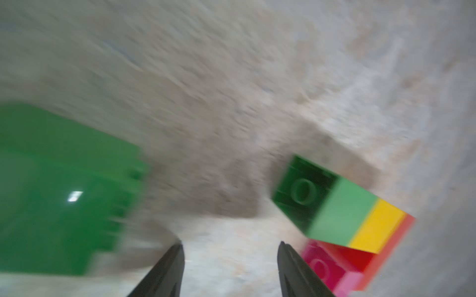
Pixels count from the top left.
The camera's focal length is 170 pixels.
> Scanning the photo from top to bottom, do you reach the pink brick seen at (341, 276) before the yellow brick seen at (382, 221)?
No
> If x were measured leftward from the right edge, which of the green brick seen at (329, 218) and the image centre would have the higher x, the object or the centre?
The centre
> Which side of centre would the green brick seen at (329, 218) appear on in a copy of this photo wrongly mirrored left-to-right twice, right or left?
Right
